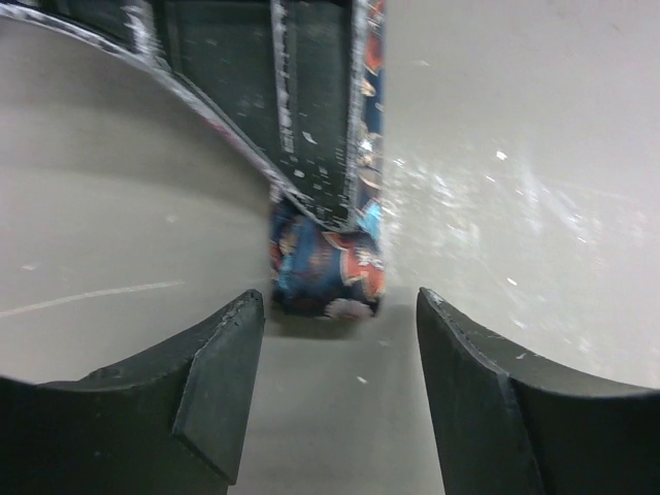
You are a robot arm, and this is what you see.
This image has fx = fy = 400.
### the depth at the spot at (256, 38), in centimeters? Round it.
Approx. 12 centimeters.

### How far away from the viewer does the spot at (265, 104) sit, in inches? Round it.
Approx. 5 inches.

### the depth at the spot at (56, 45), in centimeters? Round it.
Approx. 17 centimeters.

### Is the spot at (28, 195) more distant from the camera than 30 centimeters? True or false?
False.

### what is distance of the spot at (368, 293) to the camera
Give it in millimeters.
Approx. 141 millimeters.

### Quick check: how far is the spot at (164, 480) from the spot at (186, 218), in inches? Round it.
Approx. 4 inches.

